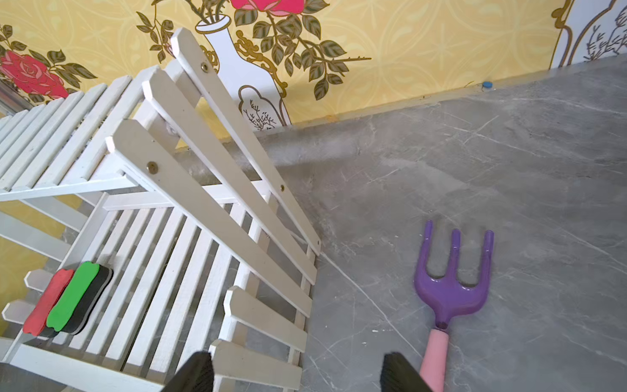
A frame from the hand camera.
Query: Compute the norm of the vector from the point at (229, 36) to the point at (448, 42).
1: 34.6 cm 2: 15.9 cm 3: 75.3 cm 4: 163.9 cm
Result: 1
Query: Give the depth of the point at (15, 164) relative to the camera.
1: 29.5 cm 2: 20.1 cm
Result: 2
Query: Could you estimate how far the point at (229, 36) is from the camera?
1: 19.9 cm 2: 30.8 cm 3: 47.4 cm
Result: 3
Query: How far away from the viewer does the point at (90, 152) sit?
1: 16.6 cm 2: 9.4 cm 3: 5.4 cm
Result: 1
